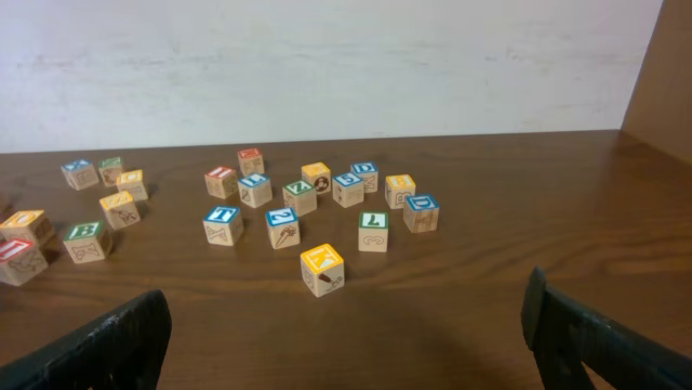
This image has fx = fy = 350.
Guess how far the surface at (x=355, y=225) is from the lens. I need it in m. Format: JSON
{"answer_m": 0.404}
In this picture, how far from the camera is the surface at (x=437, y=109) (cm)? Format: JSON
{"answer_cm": 61.2}
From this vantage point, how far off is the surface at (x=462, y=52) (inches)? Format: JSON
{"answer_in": 22.3}
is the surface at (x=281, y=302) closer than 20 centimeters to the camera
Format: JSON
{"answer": false}
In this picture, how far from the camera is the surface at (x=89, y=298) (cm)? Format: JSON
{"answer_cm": 31.6}
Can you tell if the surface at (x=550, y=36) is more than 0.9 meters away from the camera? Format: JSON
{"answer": false}
